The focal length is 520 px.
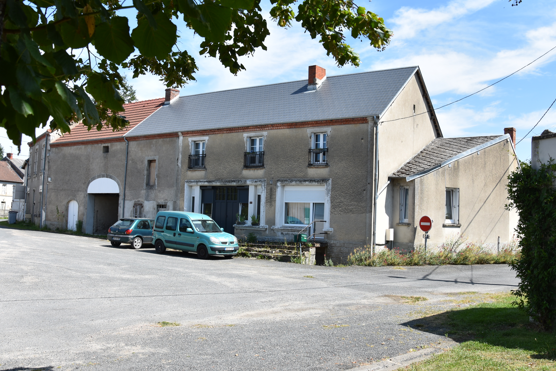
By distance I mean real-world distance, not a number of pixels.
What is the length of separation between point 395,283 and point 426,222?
6655 millimetres

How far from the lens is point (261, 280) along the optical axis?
14.6 m

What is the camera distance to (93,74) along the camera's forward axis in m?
2.56

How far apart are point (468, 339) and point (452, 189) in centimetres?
1694

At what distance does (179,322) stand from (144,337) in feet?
3.82

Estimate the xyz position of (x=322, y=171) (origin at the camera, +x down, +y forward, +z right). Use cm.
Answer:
(-61, 2307, 200)

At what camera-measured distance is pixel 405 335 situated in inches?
315

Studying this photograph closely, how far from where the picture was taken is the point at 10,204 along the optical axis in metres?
67.5

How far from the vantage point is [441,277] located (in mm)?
16843

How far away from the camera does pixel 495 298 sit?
11.8 meters

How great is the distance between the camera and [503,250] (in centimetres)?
2436

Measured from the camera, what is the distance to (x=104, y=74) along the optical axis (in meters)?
5.30

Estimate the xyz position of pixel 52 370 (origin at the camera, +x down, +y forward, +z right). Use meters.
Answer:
(2.04, 5.82, -2.49)

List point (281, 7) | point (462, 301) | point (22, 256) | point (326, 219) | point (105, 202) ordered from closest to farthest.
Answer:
point (281, 7) < point (462, 301) < point (22, 256) < point (326, 219) < point (105, 202)

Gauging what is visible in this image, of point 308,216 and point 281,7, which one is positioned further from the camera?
point 308,216

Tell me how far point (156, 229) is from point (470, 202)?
14596 millimetres

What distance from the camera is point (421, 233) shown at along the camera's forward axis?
71.6 ft

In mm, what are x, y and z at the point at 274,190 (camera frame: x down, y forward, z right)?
(245, 24391, -172)

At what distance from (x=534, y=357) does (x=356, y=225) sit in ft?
50.2

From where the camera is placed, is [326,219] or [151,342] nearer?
[151,342]

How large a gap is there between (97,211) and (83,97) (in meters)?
32.2

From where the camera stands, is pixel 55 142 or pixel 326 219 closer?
pixel 326 219

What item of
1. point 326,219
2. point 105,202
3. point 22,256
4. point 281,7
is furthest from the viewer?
point 105,202
